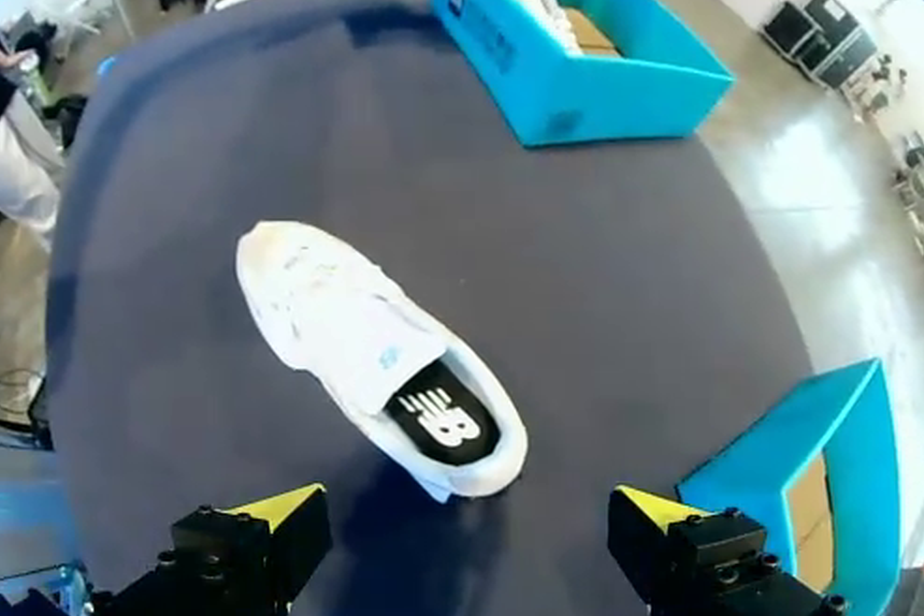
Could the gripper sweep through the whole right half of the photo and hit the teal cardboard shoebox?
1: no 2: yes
2
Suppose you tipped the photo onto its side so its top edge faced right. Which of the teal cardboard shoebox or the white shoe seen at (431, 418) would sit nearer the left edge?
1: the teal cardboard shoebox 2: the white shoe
2
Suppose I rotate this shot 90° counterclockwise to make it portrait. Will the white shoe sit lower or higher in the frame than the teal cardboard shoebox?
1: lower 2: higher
1
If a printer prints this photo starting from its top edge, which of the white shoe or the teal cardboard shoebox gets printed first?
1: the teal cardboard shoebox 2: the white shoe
1
